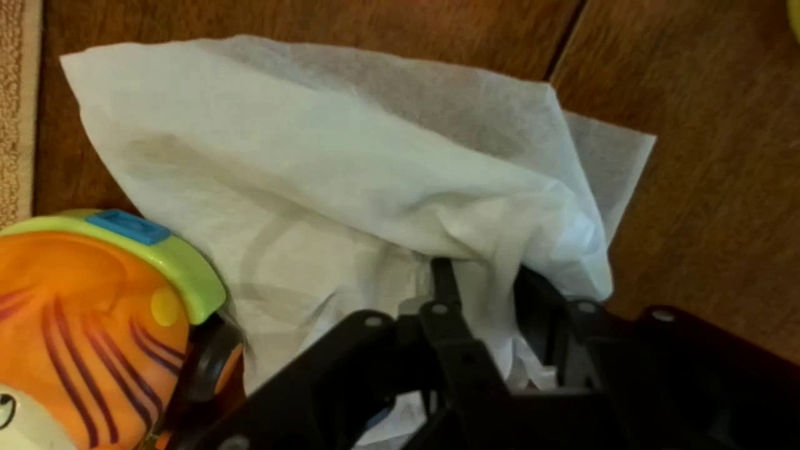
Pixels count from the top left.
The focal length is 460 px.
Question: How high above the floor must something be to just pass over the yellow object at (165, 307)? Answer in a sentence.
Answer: It reaches 3.9 centimeters.

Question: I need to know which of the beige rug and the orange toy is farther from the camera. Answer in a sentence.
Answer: I'd go with the beige rug.

